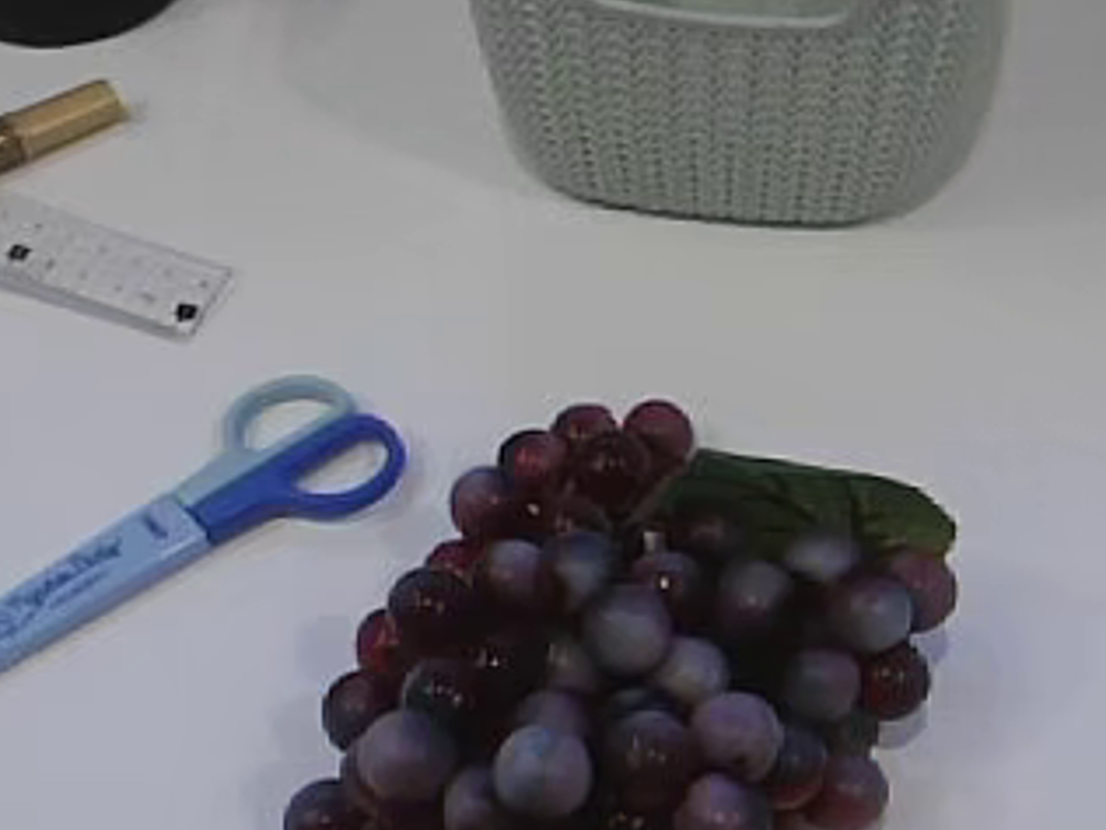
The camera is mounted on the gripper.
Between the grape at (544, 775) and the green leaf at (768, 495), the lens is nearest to the grape.
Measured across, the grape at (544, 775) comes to 1.7cm.
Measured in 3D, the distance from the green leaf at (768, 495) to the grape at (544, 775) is 8.8cm.
